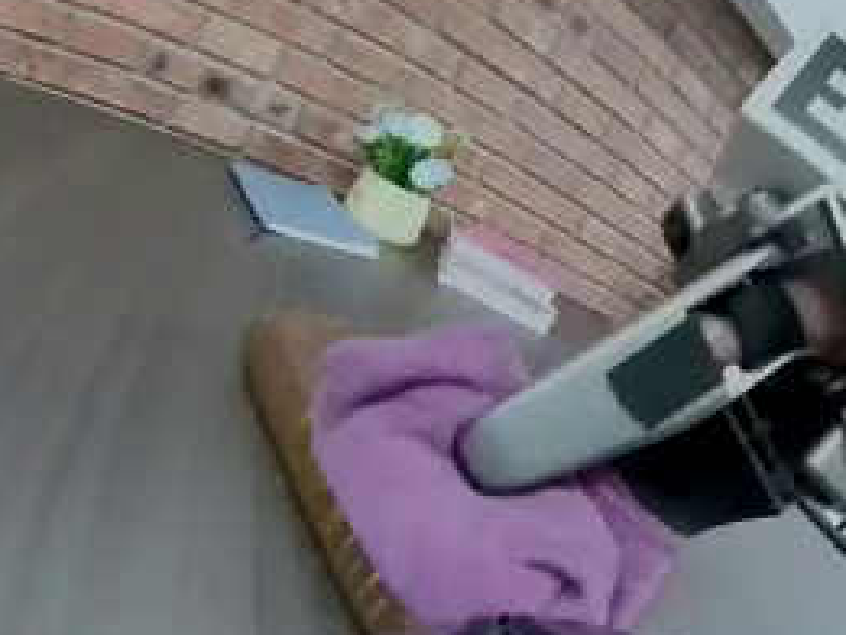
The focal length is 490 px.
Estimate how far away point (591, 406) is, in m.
0.129
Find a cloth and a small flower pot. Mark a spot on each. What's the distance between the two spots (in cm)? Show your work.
Cloth: pixel (572, 549), depth ≈ 12.8 cm
Small flower pot: pixel (393, 212), depth ≈ 63.8 cm
Offset in the image plane ≈ 31.8 cm
Depth offset = 63.8 - 12.8 = 51.0 cm
Total distance = sqrt(offset in the image plane^2 + depth offset^2) = sqrt(31.8^2 + 51.0^2) = 60.1 cm
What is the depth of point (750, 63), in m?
0.839
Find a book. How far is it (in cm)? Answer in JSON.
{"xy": [299, 212], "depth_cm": 54.1}
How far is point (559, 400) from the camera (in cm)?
13.1
